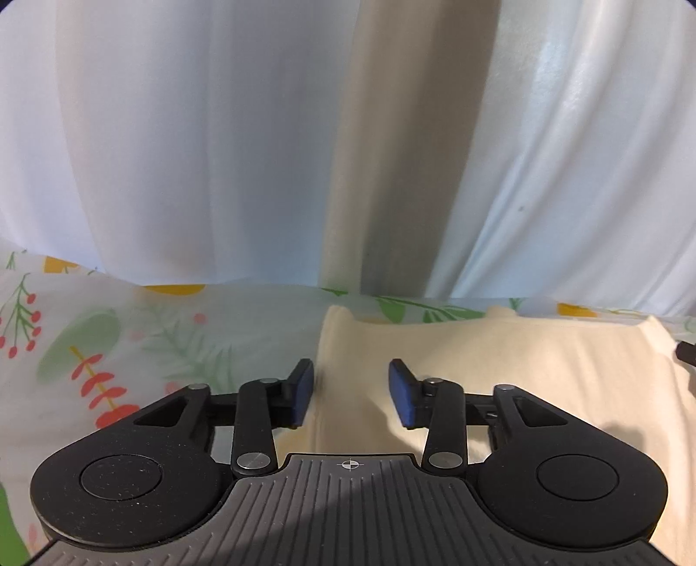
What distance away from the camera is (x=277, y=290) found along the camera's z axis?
0.241 meters

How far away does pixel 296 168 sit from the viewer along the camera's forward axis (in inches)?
8.28

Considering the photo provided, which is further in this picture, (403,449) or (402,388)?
(403,449)

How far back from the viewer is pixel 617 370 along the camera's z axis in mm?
209

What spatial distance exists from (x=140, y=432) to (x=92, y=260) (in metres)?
0.277

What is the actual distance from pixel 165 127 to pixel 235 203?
0.079 m

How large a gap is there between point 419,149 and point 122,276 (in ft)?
0.897

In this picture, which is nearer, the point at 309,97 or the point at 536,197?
the point at 309,97

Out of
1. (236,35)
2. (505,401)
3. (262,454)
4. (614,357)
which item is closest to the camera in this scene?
(262,454)

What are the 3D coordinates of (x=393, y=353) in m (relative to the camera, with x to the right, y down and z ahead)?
(0.028, 0.041, 0.198)

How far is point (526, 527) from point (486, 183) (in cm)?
23.9

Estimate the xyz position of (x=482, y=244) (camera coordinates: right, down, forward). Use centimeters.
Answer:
(11.7, -3.8, 26.7)

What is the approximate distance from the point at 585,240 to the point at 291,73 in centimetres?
31.3

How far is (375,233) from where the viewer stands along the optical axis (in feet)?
0.820

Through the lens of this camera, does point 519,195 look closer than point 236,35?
No

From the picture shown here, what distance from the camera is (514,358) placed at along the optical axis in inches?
7.97

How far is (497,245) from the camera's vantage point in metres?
0.269

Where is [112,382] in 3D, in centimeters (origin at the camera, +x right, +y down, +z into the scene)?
(-14.8, 5.9, 15.8)

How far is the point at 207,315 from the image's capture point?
210mm

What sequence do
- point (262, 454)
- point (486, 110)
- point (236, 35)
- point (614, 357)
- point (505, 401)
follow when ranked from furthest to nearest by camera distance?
point (614, 357), point (486, 110), point (236, 35), point (505, 401), point (262, 454)

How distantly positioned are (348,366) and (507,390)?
10.8 cm

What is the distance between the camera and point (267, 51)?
0.504 ft

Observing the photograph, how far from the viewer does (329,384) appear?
0.571 ft
